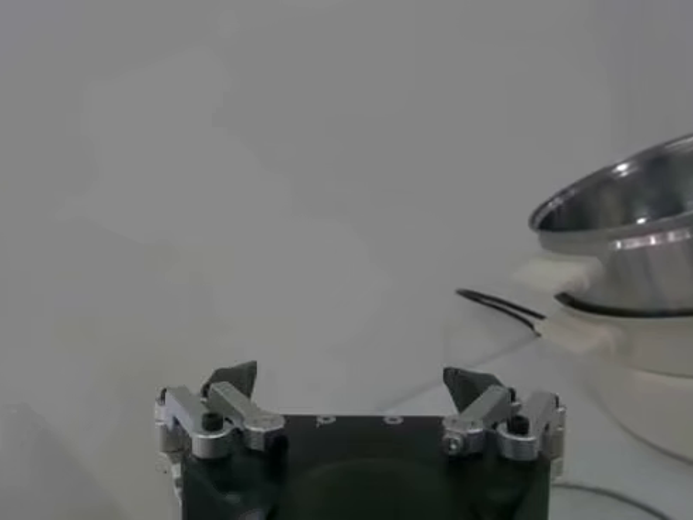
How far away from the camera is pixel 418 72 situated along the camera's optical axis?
62.3 cm

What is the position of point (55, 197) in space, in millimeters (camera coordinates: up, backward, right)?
(84, -606, -391)

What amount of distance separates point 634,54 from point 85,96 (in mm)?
739

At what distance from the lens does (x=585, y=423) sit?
19.54 inches

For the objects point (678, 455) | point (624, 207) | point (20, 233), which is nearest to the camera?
point (678, 455)

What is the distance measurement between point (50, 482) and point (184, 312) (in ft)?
1.081

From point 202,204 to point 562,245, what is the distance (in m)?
0.451

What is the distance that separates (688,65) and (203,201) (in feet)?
2.270

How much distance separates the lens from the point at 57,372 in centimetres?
64.2

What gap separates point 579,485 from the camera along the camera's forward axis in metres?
0.420

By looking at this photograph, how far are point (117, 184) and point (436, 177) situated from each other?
43.6cm

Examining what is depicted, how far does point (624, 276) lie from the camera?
14.13 inches

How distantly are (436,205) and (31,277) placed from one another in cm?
56.6

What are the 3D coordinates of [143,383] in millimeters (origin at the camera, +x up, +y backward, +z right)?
(-180, -663, -298)

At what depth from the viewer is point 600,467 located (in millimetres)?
430

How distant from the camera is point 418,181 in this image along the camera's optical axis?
0.648 meters

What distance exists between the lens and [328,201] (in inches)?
25.39

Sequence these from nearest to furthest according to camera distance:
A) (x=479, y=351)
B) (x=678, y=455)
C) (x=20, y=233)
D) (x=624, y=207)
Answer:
(x=678, y=455)
(x=624, y=207)
(x=20, y=233)
(x=479, y=351)

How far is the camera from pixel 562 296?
0.436 m

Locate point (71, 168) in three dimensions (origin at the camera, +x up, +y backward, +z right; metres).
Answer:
(0.122, -0.606, -0.370)

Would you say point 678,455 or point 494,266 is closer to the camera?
point 678,455

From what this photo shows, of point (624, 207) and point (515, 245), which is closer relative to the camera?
point (624, 207)
